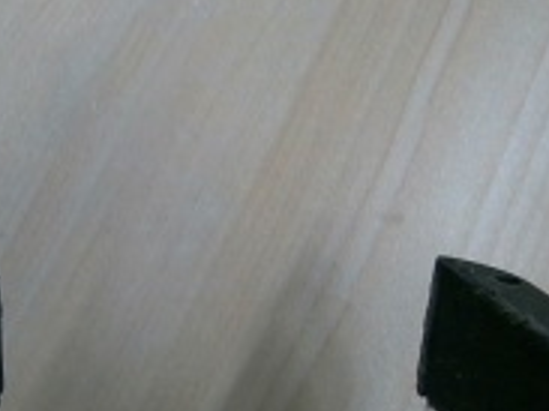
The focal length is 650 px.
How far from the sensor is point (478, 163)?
15.1 cm

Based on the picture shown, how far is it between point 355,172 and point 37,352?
0.076 metres

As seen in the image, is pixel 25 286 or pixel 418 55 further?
pixel 418 55

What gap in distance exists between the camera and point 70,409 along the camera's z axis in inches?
4.67

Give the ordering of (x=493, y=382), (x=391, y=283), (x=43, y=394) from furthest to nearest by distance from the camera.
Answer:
(x=391, y=283)
(x=43, y=394)
(x=493, y=382)

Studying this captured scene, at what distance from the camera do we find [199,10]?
5.77 inches

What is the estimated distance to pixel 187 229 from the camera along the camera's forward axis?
0.436ft

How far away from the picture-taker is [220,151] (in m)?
0.139

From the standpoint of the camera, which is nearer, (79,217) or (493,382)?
(493,382)

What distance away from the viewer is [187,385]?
125 millimetres

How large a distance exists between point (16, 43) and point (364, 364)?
0.325 ft

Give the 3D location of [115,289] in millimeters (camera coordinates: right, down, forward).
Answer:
(-32, 17, 127)

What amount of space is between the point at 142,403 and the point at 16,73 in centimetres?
7.4

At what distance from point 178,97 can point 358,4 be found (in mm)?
47

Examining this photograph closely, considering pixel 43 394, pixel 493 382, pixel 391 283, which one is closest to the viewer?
pixel 493 382

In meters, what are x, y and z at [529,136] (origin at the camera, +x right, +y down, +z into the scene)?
(0.054, -0.015, 0.155)

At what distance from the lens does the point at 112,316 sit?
12.5cm

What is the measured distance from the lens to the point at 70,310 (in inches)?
4.86

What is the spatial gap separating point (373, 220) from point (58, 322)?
68 mm

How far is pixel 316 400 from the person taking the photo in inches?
5.11

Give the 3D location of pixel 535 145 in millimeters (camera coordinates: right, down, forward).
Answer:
(55, -13, 155)
